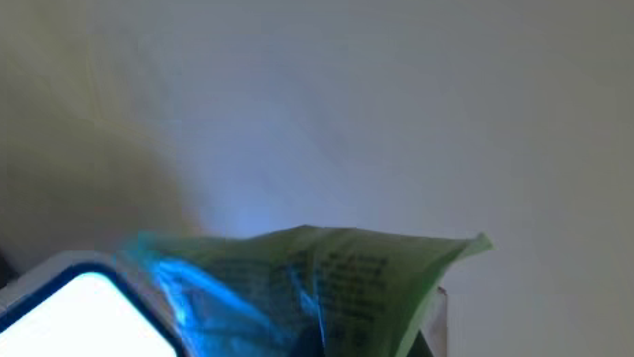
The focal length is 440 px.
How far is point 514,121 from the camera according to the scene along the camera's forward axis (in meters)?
0.198

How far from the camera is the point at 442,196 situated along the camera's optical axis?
0.700ft

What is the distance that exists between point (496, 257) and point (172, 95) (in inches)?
7.17

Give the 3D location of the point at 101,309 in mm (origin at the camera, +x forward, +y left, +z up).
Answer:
(202, 95, -58)

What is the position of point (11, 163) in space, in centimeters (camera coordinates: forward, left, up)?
(26.0, 16.9, 0.8)

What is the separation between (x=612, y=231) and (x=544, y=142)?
0.055 metres

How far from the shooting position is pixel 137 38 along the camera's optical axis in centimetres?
22.7

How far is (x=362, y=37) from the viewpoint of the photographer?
204 mm

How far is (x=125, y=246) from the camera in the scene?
0.259 m

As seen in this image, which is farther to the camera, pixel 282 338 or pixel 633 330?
pixel 633 330

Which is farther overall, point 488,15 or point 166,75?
point 166,75

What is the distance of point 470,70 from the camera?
19.7cm

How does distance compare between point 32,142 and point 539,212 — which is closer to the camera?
point 539,212

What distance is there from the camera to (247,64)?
21.9 cm

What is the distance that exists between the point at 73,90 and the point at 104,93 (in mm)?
18

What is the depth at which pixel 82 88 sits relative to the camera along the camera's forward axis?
240 millimetres

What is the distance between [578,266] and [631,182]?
0.153ft

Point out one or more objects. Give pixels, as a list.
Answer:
- green packet (328,279)
